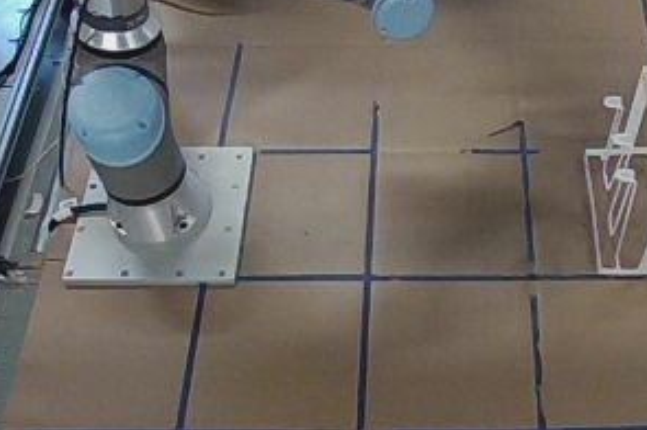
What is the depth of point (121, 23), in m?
1.043
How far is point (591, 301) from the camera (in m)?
1.163
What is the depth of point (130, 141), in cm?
102.4
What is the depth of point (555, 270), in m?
1.185
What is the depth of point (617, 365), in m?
1.113
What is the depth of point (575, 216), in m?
1.237
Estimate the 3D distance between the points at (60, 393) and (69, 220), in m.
0.284
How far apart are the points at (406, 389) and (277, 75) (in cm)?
63.7
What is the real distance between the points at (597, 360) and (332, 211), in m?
0.463
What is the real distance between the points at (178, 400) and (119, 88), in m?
0.413
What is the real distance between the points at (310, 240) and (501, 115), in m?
0.389
